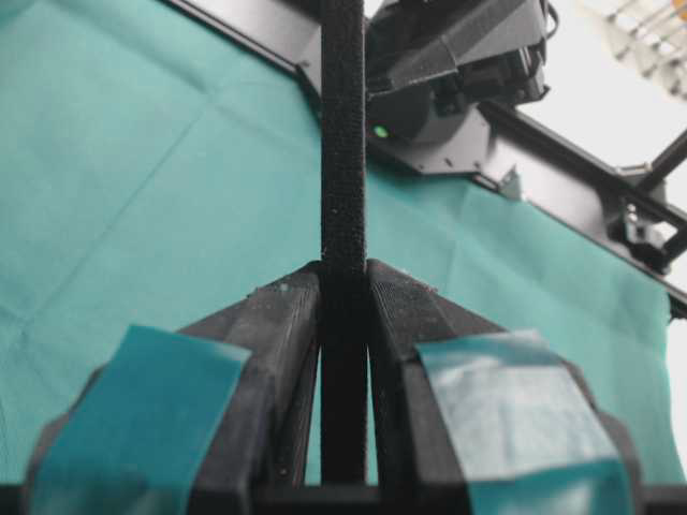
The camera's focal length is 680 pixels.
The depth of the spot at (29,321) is 37.1 cm.
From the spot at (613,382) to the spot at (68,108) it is 48.1 cm.
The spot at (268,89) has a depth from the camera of 61.4 cm.
